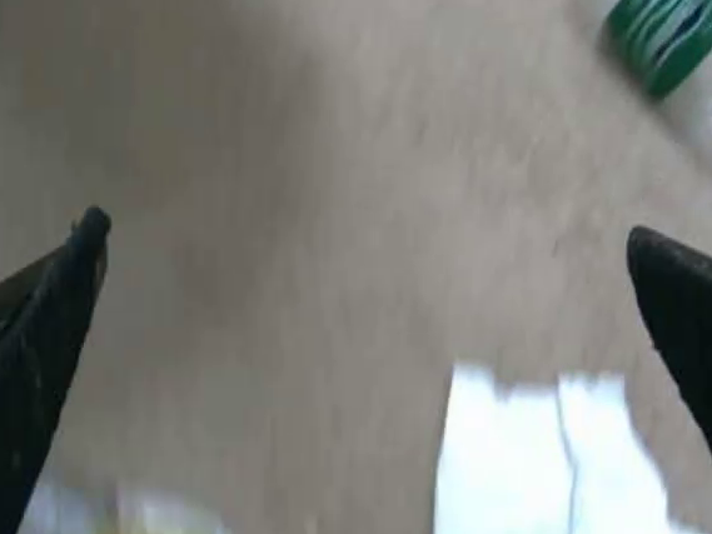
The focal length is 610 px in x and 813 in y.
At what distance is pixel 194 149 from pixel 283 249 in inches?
2.02

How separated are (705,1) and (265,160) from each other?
0.246 metres

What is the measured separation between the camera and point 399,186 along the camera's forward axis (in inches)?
10.93

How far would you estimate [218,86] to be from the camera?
0.275 meters

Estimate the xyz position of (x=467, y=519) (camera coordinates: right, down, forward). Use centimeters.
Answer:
(3.8, 6.5, 21.3)

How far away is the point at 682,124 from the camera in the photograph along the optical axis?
1.159 ft

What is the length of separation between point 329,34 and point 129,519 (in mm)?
199

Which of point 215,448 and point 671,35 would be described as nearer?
point 215,448

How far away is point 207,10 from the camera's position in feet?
0.964

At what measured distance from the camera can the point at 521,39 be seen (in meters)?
0.350

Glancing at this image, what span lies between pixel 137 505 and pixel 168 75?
14.6cm

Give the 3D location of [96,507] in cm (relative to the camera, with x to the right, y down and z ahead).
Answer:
(-8.1, 5.6, 18.7)

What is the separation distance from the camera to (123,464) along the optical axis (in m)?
0.195

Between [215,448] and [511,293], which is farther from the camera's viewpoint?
[511,293]

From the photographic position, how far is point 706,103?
1.157 ft

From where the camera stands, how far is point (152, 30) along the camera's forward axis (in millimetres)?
279

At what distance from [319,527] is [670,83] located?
27.6 cm

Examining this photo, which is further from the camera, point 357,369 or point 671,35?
point 671,35

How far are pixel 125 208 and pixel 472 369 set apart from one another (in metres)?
0.145

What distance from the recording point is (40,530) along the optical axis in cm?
18.1

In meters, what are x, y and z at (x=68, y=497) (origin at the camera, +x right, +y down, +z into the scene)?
(-0.090, 0.054, 0.187)
